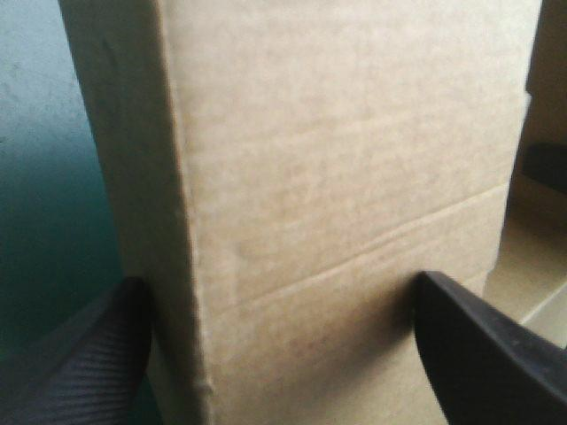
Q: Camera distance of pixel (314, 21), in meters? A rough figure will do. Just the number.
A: 0.07
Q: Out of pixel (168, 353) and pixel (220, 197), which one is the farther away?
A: pixel (168, 353)
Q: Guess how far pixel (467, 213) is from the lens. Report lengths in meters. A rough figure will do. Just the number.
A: 0.12
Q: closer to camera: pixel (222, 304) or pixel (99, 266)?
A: pixel (222, 304)
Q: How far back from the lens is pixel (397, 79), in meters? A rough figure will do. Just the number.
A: 0.09
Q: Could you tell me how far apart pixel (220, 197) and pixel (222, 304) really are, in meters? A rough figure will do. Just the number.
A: 0.02
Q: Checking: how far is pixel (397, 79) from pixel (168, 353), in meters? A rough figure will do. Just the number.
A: 0.08
